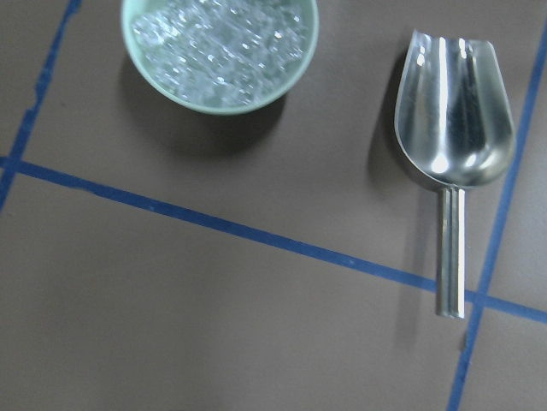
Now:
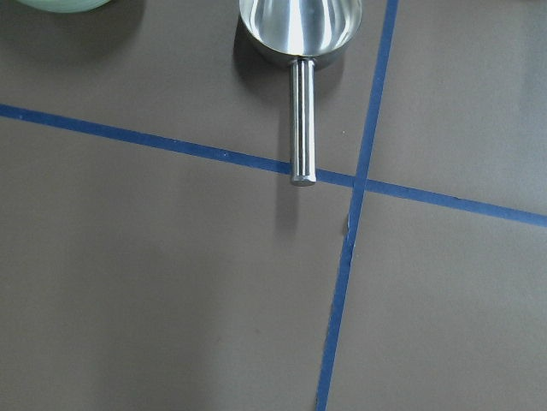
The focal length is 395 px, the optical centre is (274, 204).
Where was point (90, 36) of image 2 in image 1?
[227, 129]
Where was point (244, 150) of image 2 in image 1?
[371, 258]
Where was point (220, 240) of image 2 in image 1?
[341, 348]
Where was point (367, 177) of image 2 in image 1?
[488, 294]
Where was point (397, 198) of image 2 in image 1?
[515, 317]
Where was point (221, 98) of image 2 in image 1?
[352, 204]
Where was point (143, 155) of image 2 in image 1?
[271, 256]
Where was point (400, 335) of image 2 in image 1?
out of view
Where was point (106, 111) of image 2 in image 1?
[238, 209]
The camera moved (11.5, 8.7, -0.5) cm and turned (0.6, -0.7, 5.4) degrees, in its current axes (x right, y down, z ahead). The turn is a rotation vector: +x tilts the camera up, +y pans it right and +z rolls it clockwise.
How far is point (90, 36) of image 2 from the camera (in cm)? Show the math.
In image 1: (227, 129)
Lens distortion: small
Without the rotation = (227, 129) rotated by (-0.6, 0.7, -5.4) degrees = (225, 138)
Disparity in x = 225 - 90 = 135 px
Pixels from centre = 225 - 274 = -49 px
Depth = (focal length · move right - pixels from centre · move ahead) / disparity = (395 · 11.5 - (-49) · (-0.5)) / 135 = (4542.5 - 24.5) / 135 = 4518 / 135 = 33.5 cm
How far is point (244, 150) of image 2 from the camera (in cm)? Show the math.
In image 1: (371, 258)
Lens distortion: small
Without the rotation = (371, 258) rotated by (-0.6, 0.7, -5.4) degrees = (381, 253)
Disparity in x = 381 - 244 = 137 px
Pixels from centre = 381 - 274 = 107 px
Depth = (focal length · move right - pixels from centre · move ahead) / disparity = (395 · 11.5 - 107 · (-0.5)) / 137 = (4542.5 - (-53.5)) / 137 = 4596 / 137 = 33.5 cm
